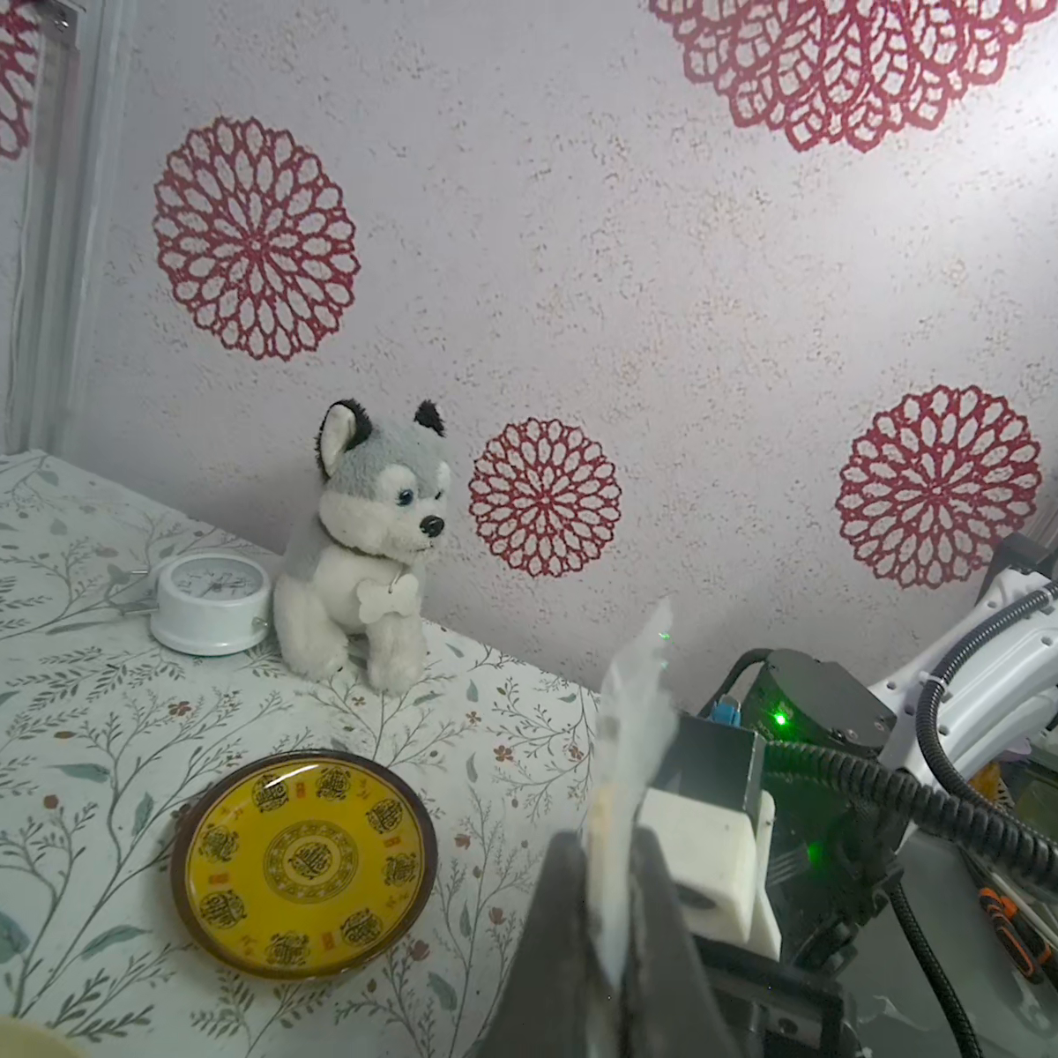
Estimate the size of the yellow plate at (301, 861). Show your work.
True size: about 14.4 cm
Edges: (304, 752), (304, 977)
Apparent size = 977 - 752 = 225 px
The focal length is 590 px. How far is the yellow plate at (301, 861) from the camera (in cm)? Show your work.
Depth = focal length * true size / apparent size = 590 * 14.4 / 225 = 37.8 cm
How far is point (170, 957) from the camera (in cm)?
31.2
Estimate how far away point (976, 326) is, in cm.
58.7
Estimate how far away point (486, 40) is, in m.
0.55
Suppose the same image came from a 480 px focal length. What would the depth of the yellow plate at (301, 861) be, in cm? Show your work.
Depth = focal length * true size / apparent size = 480 * 14.4 / 225 = 30.7 cm
